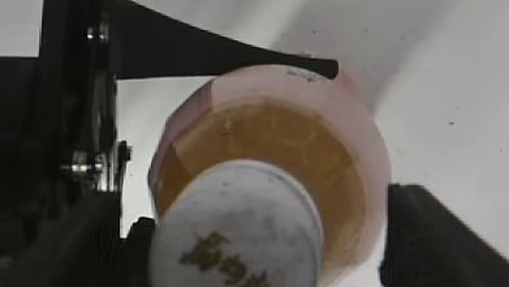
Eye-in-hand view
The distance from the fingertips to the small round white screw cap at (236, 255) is 1.8 centimeters.
